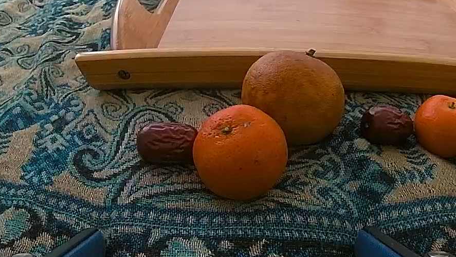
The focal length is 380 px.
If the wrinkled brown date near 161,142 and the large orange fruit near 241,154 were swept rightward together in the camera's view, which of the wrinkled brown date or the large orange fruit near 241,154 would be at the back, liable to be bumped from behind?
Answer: The wrinkled brown date.
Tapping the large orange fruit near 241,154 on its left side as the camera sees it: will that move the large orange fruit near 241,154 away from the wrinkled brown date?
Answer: Yes.
